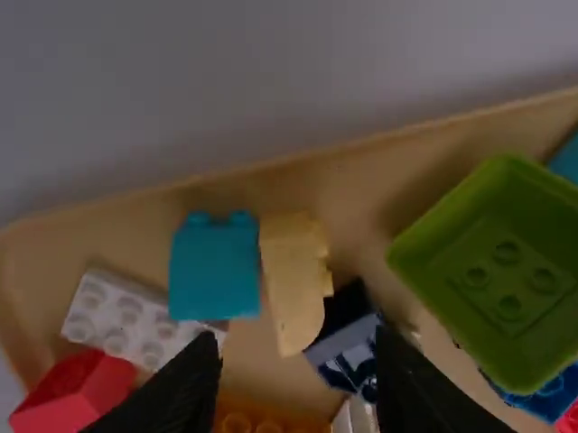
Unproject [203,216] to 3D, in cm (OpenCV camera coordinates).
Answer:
(-3.8, -0.2, 14.5)

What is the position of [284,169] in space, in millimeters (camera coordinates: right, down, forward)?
(-5, -21, 149)

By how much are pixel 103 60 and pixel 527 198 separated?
0.565ft

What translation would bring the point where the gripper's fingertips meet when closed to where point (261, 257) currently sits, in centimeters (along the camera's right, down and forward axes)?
(-1.4, -2.1, 3.6)

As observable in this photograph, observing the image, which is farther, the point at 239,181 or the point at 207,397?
the point at 239,181

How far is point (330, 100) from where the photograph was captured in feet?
0.481

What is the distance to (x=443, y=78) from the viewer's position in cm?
14.8

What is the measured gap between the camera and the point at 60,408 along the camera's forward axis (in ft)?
0.450

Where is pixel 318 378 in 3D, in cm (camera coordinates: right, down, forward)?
(1.1, 8.0, 17.6)

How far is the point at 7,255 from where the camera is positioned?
14.9 cm

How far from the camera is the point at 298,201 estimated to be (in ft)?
0.501

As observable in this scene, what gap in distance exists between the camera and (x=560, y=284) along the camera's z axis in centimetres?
11.8

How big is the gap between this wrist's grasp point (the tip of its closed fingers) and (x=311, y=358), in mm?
53

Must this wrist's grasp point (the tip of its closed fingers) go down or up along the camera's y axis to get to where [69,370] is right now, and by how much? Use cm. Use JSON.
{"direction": "down", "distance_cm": 3.1}

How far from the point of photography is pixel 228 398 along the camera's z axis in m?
0.172

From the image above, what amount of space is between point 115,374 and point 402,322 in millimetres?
134

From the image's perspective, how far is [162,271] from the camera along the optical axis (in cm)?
15.7

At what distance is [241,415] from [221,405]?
0.011 meters

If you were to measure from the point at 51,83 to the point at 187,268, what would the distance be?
0.091 m

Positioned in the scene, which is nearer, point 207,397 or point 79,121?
point 207,397

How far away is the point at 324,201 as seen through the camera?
0.154 m

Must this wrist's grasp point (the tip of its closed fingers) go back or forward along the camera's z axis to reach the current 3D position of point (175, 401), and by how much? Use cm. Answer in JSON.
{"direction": "back", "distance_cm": 3.2}

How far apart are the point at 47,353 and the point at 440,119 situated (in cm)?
20.6

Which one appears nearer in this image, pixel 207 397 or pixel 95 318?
pixel 207 397

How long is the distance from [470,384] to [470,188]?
11.3cm
